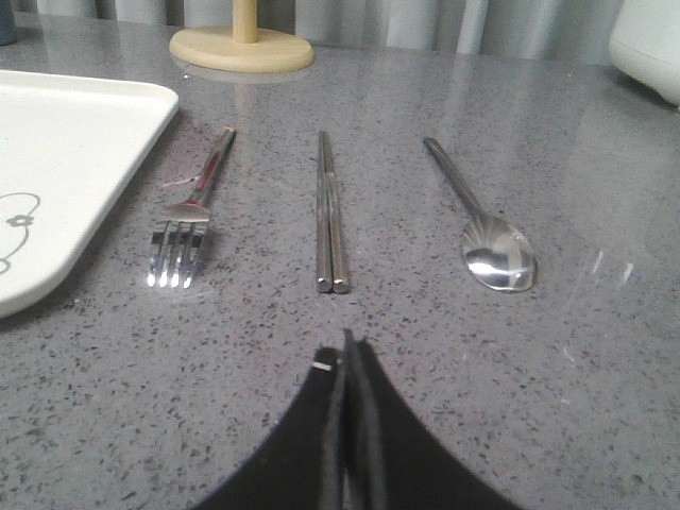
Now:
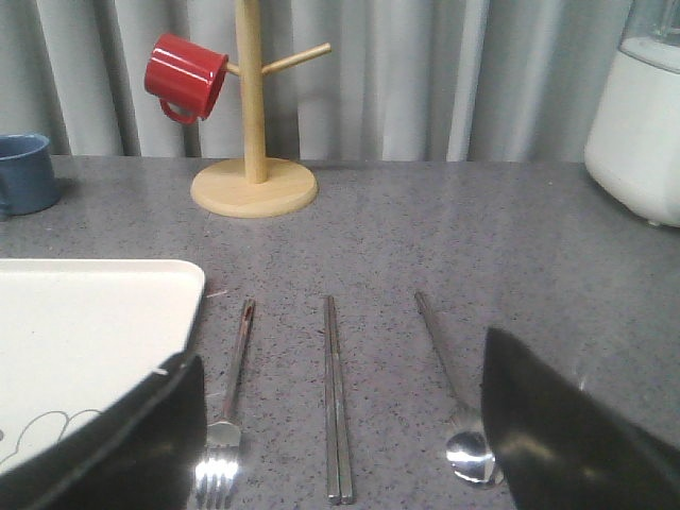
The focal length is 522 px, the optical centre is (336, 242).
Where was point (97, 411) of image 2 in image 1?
[34, 195]
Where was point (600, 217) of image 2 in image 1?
[626, 102]
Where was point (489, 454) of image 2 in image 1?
[514, 264]
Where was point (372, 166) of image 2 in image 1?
[375, 49]
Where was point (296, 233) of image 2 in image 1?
[288, 86]
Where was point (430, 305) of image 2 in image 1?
[441, 148]
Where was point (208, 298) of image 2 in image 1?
[181, 122]
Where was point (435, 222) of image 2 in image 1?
[444, 92]
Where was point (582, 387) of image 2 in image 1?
[619, 221]
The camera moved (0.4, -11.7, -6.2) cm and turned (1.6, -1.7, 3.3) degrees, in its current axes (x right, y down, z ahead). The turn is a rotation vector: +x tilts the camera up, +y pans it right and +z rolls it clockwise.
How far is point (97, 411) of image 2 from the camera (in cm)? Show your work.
Match in image 1: (34, 195)
Lens distortion: small
Without the rotation = (34, 195) rotated by (-1.6, 1.7, -3.3) degrees = (53, 227)
Shift in y = 227 − 411 = -184 px
Pixels from centre = 227 − 242 = -15 px
Depth = (focal length × move down − pixels from centre × move ahead) ÷ shift = (522 × (-11.7) − (-15) × (-6.2)) ÷ (-184) = (-6107.4 − 93) ÷ (-184) = -6200.4 ÷ (-184) = 33.7 cm
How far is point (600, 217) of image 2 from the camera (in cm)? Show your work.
Match in image 1: (626, 102)
Lens distortion: small
Without the rotation = (626, 102) rotated by (-1.6, 1.7, -3.3) degrees = (636, 98)
Shift in y = 98 − 217 = -119 px
Pixels from centre = 98 − 242 = -144 px
Depth = (focal length × move down − pixels from centre × move ahead) ÷ shift = (522 × (-11.7) − (-144) × (-6.2)) ÷ (-119) = (-6107.4 − 892.8) ÷ (-119) = -7000.2 ÷ (-119) = 58.8 cm
